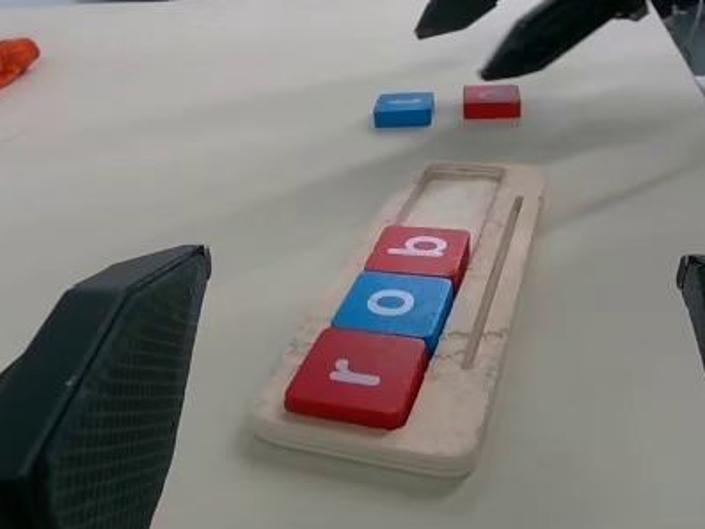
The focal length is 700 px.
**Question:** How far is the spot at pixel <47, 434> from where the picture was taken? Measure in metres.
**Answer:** 0.061 m.

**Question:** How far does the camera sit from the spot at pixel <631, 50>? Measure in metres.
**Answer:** 0.431 m.

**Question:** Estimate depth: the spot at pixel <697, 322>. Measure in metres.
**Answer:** 0.098 m.

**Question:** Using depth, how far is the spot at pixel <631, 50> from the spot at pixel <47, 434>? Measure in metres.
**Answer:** 0.449 m.

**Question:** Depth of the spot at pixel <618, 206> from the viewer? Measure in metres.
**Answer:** 0.260 m.

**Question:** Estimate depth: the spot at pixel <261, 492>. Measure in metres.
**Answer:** 0.160 m.

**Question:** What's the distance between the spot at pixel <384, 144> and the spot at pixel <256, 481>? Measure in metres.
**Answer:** 0.208 m.

